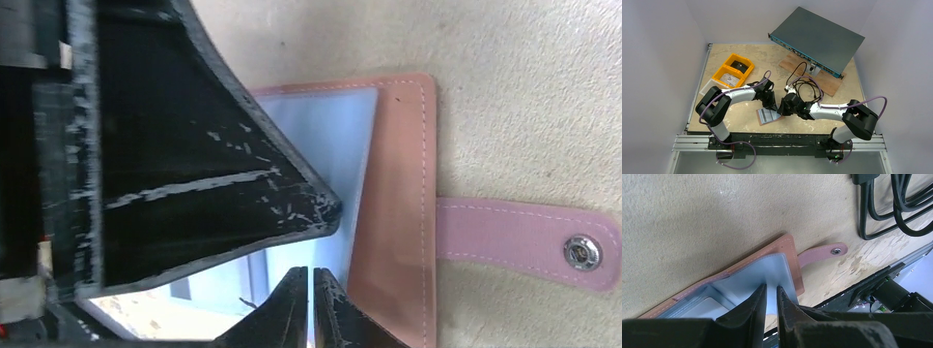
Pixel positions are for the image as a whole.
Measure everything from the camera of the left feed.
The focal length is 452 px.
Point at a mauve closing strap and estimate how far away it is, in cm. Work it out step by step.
Location: (529, 242)
Edges: (523, 272), (535, 204)
Apparent size = sqrt((535 - 523)**2 + (272 - 204)**2) = 69 px
Real size ~ 2.2 cm
Depth = focal length * real size / apparent size = 452 * 2.2 / 69 = 14.4 cm
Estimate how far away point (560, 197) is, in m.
0.134
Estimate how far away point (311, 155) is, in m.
0.168
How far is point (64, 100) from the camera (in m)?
0.084
